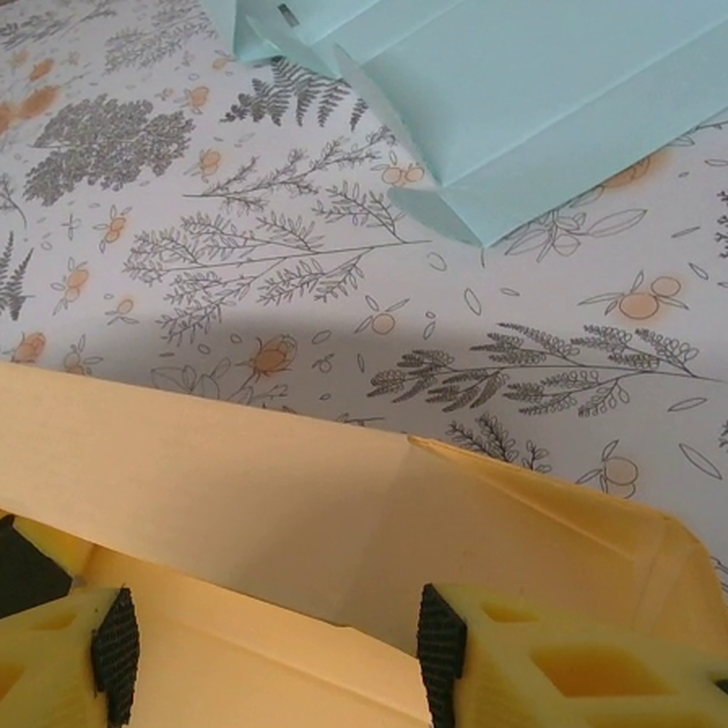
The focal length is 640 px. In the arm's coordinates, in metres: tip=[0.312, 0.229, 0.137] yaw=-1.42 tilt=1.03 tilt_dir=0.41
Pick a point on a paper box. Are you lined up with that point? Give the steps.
Paper box: at (325, 520)
Spot straight below the gripper: (314, 630)
Error right in the picture ~ 0.002 m
Error up in the picture ~ 0.019 m
Picture right, in the arm's axes = (cos(yaw), sin(yaw)) = (cos(-1.42), sin(-1.42)) = (0.150, -0.989)
Picture up, in the arm's axes = (-sin(yaw), cos(yaw)) = (0.989, 0.150)
Move = error right * picture right + error up * picture up = 0.002 * (0.150, -0.989) + 0.019 * (0.989, 0.150) = (0.019, 0.001) m
Goal = tip + move = (0.312, 0.229) + (0.019, 0.001) = (0.331, 0.230) m
Distance to move = sqrt(0.019**2 + 0.001**2) = 0.019 m
Lined up (within 0.02 m)? 0.019 < 0.02, so yes
